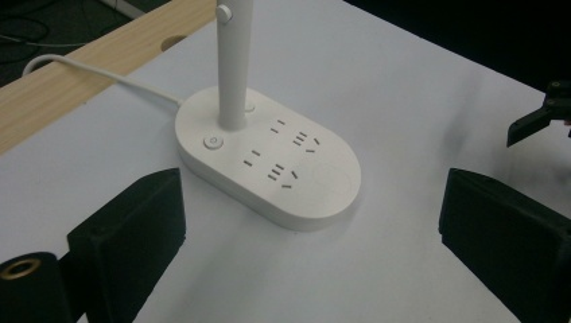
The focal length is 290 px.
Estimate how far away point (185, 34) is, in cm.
40.6
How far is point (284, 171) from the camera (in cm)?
24.9
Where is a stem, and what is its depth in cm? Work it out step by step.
Location: (232, 61)
Endpoints: (218, 65), (248, 65)
Span in the image = 248 - 218 = 30 px
Real span: about 2.1 cm
Distance = focal length * real span / span in the image = 290 * 2.1 / 30 = 20.3 cm
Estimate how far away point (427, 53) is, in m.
0.44
